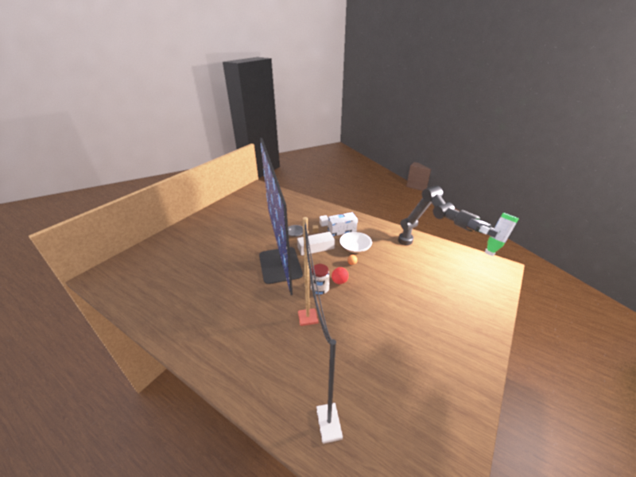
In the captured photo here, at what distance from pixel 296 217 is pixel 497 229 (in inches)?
38.60

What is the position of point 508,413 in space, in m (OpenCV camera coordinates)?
(1.077, 0.987, 1.725)

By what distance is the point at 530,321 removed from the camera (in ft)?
7.343

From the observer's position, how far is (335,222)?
4.929 feet

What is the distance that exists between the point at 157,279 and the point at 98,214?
379 millimetres

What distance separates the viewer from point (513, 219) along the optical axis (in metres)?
1.013

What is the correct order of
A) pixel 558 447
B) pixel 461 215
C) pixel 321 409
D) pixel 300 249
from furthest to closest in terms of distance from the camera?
1. pixel 558 447
2. pixel 300 249
3. pixel 461 215
4. pixel 321 409

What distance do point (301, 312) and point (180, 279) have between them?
557 mm

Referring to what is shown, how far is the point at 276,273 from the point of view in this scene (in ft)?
4.297

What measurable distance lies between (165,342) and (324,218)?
3.010 feet

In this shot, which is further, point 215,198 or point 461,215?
point 215,198

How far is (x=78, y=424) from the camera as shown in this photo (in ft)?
5.503

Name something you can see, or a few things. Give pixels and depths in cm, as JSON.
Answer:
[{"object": "bowl", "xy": [355, 242], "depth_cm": 149.8}, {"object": "box", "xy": [317, 242], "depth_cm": 141.0}, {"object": "jar", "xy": [320, 278], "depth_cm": 116.7}]

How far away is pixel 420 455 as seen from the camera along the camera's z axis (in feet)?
2.552

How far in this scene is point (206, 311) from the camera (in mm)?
1154

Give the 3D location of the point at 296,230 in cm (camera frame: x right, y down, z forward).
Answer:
(-10.9, -3.9, 157.4)

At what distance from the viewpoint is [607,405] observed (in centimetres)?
176.0

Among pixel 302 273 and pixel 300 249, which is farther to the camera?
pixel 300 249
